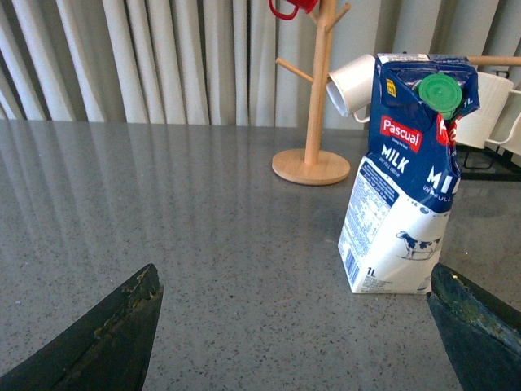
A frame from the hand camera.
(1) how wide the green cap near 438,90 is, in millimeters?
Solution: roughly 28 mm
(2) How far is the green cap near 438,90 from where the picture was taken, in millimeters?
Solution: roughly 220 mm
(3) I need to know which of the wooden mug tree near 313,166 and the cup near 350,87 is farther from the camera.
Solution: the wooden mug tree
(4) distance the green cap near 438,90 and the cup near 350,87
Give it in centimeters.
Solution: roughly 24.1 cm
